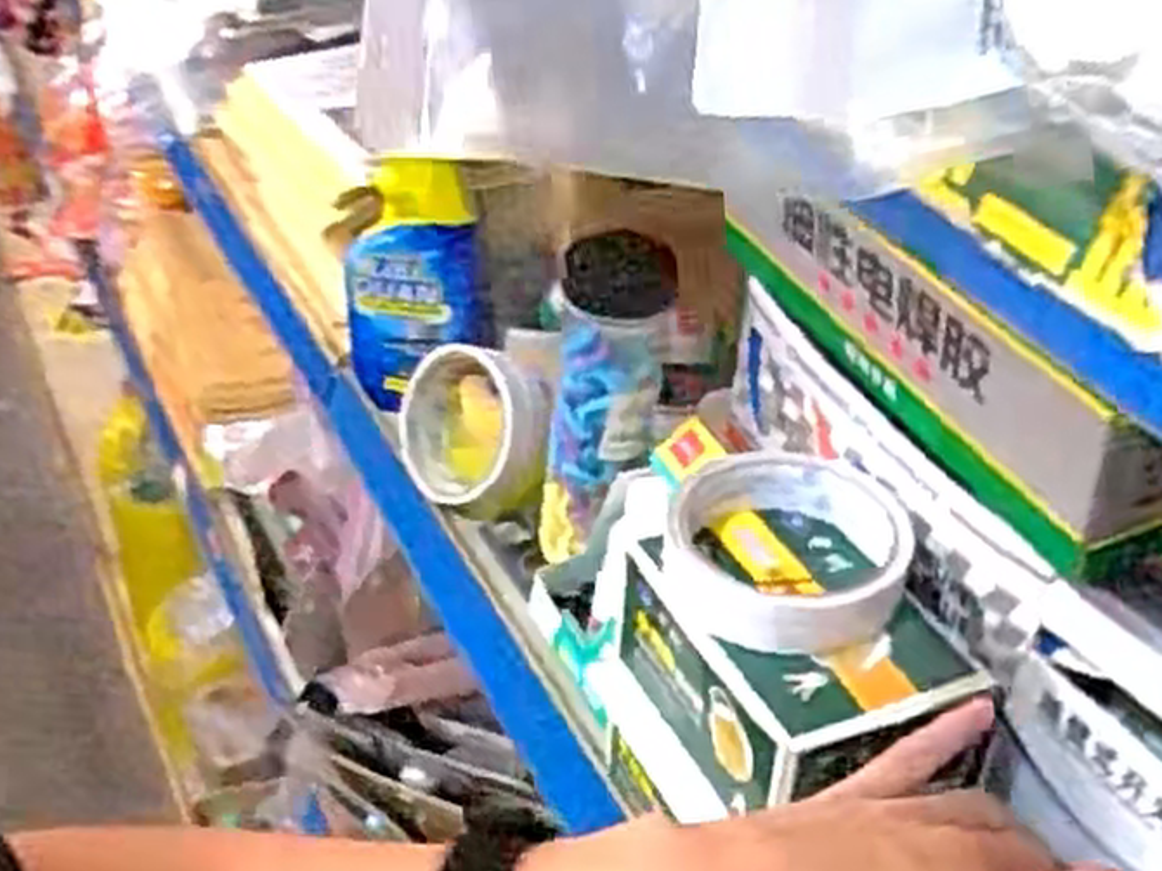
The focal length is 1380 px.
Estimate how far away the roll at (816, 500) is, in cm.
52.0
